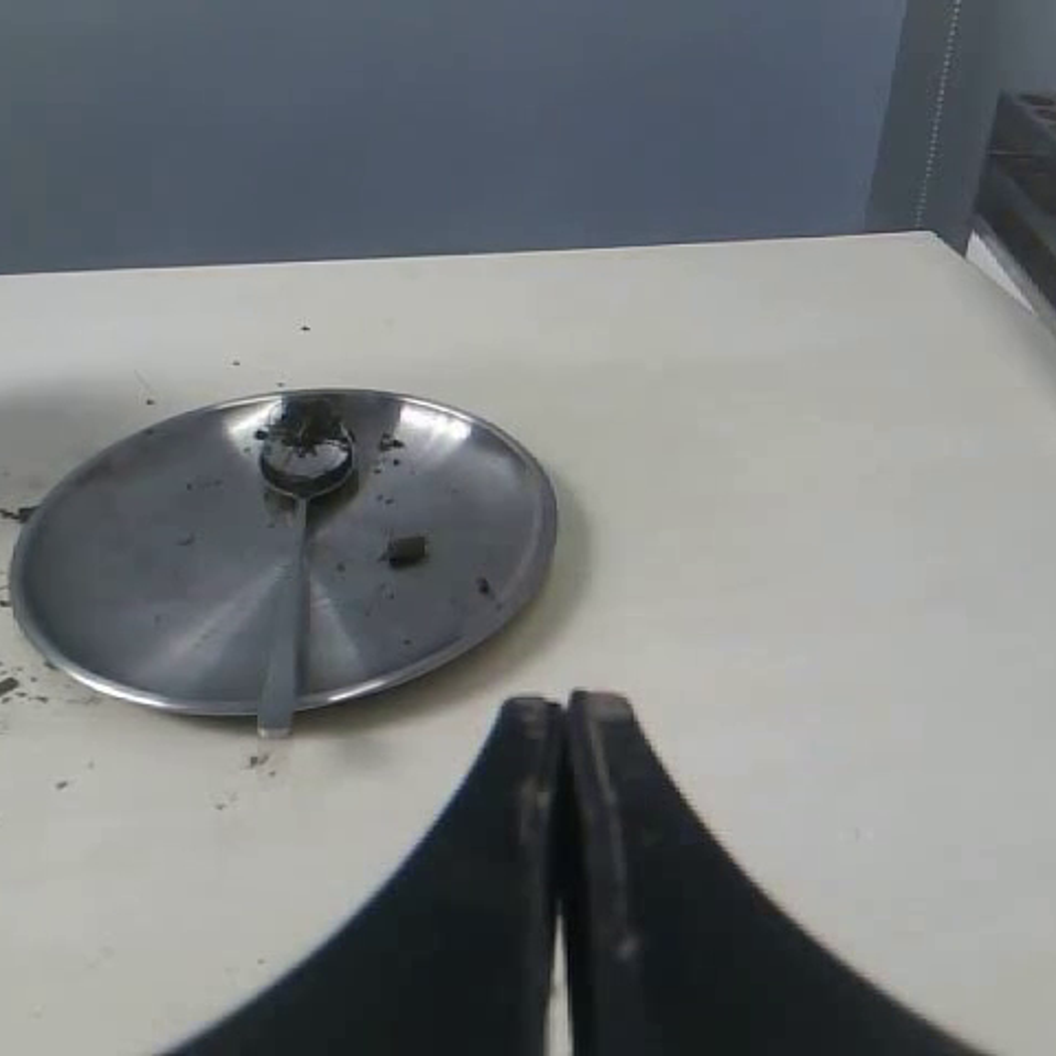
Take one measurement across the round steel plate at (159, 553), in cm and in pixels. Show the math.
Actual span ~ 19.8 cm
Edges: (40, 650), (528, 454)
Apparent span = sqrt((528 - 40)**2 + (650 - 454)**2) = 526 px
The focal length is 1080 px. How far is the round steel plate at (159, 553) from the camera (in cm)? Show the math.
Distance = focal length * actual span / apparent span = 1080 * 19.8 / 526 = 40.7 cm
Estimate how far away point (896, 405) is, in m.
0.539
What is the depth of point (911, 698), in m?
0.376
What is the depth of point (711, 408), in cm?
53.6
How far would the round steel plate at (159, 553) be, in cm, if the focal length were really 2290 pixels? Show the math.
Distance = focal length * actual span / apparent span = 2290 * 19.8 / 526 = 86.2 cm
